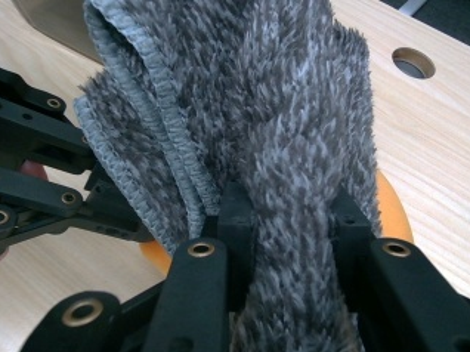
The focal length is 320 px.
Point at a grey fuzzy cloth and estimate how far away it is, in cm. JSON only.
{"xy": [265, 95], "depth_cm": 8.0}
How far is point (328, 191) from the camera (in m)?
0.08
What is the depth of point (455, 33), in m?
1.58
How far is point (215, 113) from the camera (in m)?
0.09
